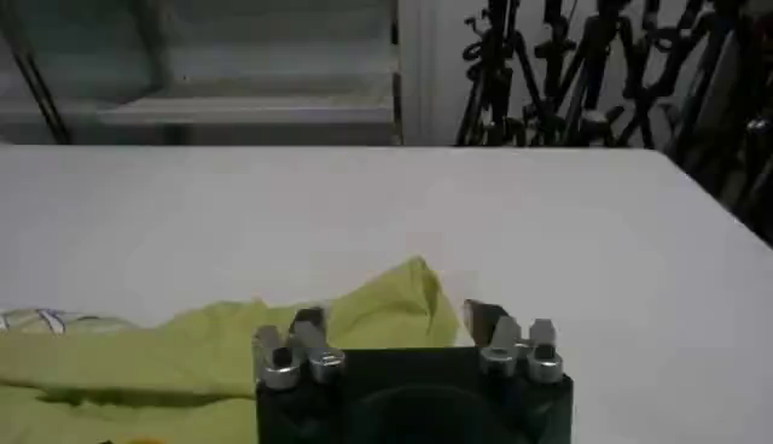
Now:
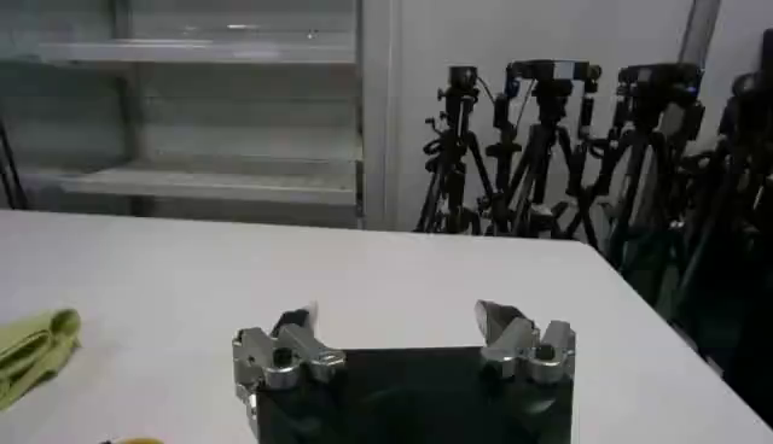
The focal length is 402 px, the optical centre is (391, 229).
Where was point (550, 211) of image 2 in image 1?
[604, 117]
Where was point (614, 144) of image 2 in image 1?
[685, 33]
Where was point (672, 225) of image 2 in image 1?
[749, 125]
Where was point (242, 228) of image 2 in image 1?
[282, 153]
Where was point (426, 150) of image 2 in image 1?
[466, 55]
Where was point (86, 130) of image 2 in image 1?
[112, 59]
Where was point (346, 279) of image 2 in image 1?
[395, 201]
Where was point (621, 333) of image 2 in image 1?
[700, 251]
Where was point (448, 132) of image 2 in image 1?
[490, 32]
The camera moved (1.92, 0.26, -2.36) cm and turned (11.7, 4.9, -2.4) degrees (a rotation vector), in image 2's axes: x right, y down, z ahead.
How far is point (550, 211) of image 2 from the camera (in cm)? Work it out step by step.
Match in image 1: (604, 117)
Lens distortion: small
Without the rotation = (604, 117) rotated by (-11.7, -4.9, 2.4) degrees = (558, 212)
Shift in x = 558 - 550 = 8 px, too small to triangulate
Depth by eye ≈ 124.6 cm
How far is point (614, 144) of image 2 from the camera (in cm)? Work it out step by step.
Match in image 1: (685, 33)
Lens distortion: small
Without the rotation = (685, 33) rotated by (-11.7, -4.9, 2.4) degrees = (623, 144)
Shift in x = 623 - 614 = 9 px, too small to triangulate
Depth by eye ≈ 125.4 cm
